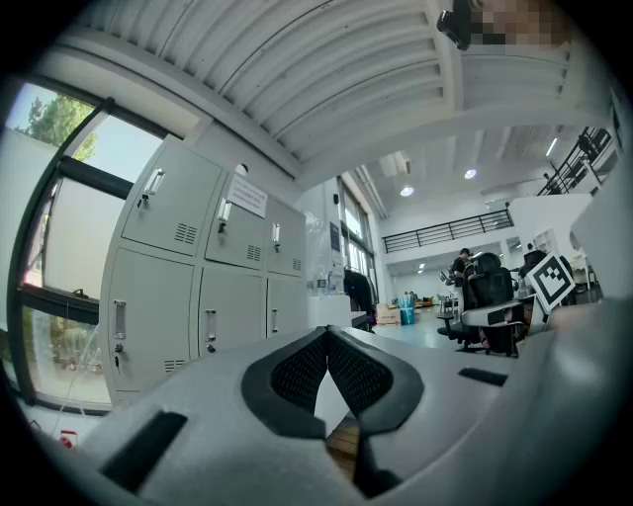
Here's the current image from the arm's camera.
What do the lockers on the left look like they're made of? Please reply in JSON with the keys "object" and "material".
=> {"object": "lockers", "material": "metal"}
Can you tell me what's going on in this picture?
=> It's a fisheye view past a gripper into a bright, high-ceilinged workspace, with pale lockers by a window on the left and office chairs and a railed upper level on the right.
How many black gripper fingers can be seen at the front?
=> Two
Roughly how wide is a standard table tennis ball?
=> About 40 mm
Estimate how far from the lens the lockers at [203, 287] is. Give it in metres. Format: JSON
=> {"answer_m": 0.44}
